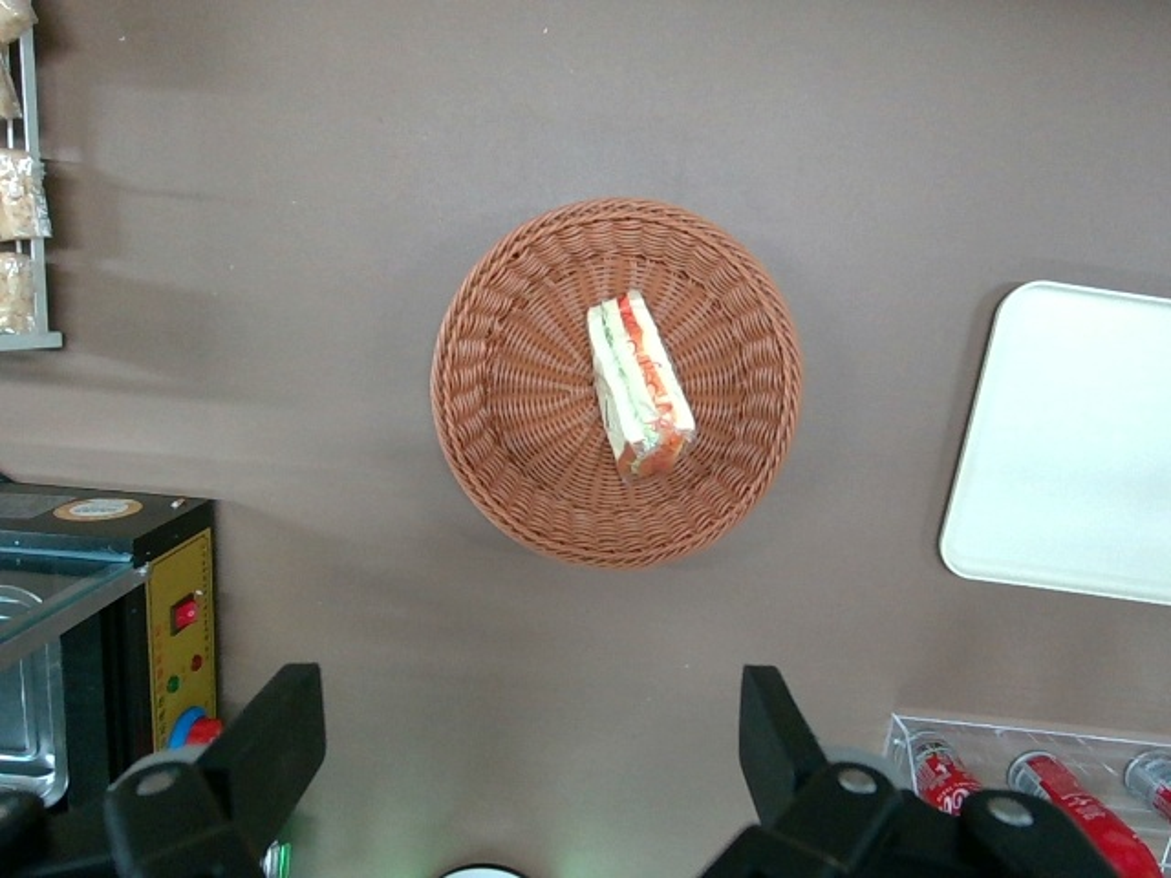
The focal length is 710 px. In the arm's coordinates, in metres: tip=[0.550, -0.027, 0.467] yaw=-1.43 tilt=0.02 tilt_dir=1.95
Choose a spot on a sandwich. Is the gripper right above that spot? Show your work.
Sandwich: pixel (637, 385)
Spot straight below the gripper: (584, 420)
Error right in the image ≈ 0.041 m
Error up in the image ≈ 0.038 m
Image right, in the arm's axes = (cos(yaw), sin(yaw)) = (cos(-1.43), sin(-1.43)) = (0.140, -0.990)
Image up, in the arm's axes = (-sin(yaw), cos(yaw)) = (0.990, 0.140)
Move = error right × image right + error up × image up = 0.041 × (0.140, -0.990) + 0.038 × (0.990, 0.140) = (0.043, -0.035) m
Goal = tip + move = (0.550, -0.027) + (0.043, -0.035) = (0.593, -0.062) m
Distance to move = √(0.043² + (-0.035)²) = 0.055 m
Lined up (within 0.02 m)? 0.055 ≥ 0.02, so no
